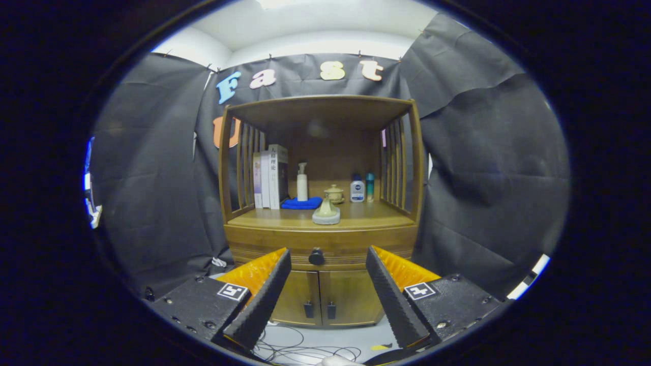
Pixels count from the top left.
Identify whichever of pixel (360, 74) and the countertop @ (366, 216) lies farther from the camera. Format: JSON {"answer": "pixel (360, 74)"}
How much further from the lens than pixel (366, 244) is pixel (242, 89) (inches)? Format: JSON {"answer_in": 21.9}
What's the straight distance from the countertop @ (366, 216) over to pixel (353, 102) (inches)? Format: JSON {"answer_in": 15.0}
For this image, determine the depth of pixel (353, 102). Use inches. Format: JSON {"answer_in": 15.4}
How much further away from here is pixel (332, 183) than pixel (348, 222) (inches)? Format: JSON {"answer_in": 11.8}
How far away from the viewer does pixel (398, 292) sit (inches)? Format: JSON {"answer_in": 2.6}
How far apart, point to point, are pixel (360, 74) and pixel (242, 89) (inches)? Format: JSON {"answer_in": 37.5}
